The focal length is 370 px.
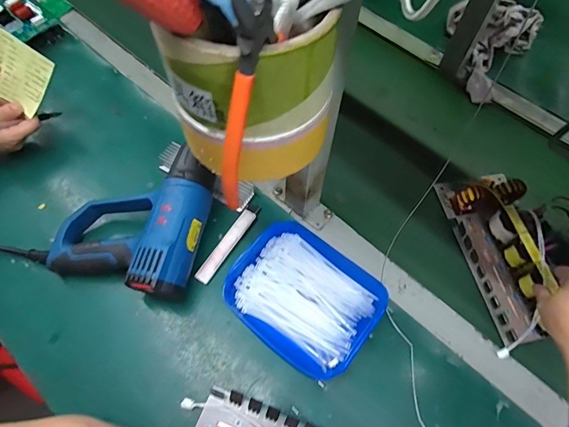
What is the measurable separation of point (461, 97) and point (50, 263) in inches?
29.44

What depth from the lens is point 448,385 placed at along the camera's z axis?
0.462 meters

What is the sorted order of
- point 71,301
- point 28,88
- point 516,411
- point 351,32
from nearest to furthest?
1. point 351,32
2. point 516,411
3. point 71,301
4. point 28,88

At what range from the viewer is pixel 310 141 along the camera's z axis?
1.042 feet

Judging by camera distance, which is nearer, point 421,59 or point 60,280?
point 60,280

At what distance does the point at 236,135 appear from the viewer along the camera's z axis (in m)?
0.223

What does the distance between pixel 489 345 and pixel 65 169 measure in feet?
2.259

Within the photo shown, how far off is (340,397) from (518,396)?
22.8 centimetres

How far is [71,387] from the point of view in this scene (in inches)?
17.99

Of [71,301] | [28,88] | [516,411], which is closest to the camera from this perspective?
[516,411]

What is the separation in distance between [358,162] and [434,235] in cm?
16.6

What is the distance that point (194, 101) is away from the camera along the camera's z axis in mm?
250

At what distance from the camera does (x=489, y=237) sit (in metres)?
0.552

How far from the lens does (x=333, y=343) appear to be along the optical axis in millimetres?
473

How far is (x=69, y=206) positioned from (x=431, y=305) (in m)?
0.559

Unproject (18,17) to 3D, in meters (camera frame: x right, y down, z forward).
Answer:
(-0.501, -0.371, 0.724)

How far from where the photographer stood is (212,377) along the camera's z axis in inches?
18.05

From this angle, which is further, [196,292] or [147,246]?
[196,292]

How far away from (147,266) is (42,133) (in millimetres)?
341

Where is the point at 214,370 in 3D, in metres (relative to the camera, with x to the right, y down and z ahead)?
(-0.088, 0.200, 0.463)

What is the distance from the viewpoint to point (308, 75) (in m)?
0.235

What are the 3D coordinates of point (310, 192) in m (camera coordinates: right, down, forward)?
(0.037, -0.029, 0.516)

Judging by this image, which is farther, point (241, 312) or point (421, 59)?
point (421, 59)
